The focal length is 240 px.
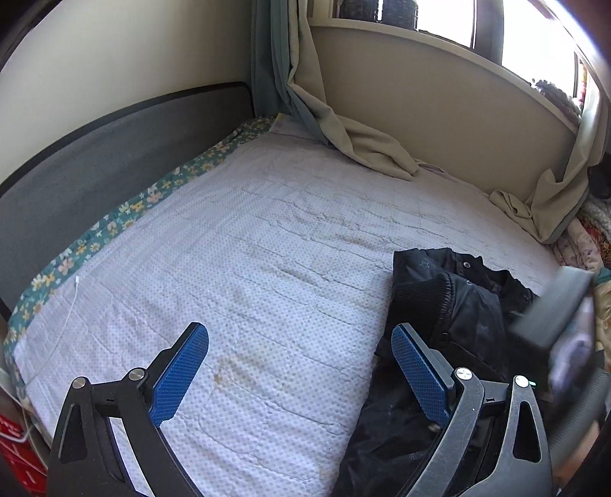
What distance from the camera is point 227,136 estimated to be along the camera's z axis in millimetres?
781

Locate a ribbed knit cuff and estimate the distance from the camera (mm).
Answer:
(422,296), 226 mm

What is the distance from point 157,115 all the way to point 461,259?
82.7 centimetres

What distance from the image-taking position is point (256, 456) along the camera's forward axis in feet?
0.59

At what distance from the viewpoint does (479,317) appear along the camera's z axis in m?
0.19

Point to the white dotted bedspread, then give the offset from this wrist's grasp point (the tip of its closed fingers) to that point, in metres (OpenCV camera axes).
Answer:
[236, 275], offset (-0.099, -0.009, 0.238)

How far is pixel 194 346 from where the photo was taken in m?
0.10

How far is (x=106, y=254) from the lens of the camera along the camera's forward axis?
1.195 feet

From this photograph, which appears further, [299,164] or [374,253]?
[299,164]

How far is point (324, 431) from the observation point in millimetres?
209

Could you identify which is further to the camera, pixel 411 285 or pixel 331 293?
pixel 331 293

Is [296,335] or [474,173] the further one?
[474,173]

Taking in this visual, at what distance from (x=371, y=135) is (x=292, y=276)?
62.7 centimetres

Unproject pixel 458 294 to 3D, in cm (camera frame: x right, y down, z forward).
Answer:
(17.2, 3.8, 20.9)

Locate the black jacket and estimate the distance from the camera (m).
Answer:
(450, 317), 0.198 m

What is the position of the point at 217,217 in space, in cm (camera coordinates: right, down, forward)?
(-17.1, -8.7, 46.6)

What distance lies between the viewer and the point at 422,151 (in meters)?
0.76

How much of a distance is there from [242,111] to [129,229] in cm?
69.0

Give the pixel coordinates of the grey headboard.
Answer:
(95, 161)

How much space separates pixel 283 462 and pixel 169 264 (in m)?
0.35

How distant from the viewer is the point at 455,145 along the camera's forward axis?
0.68 meters
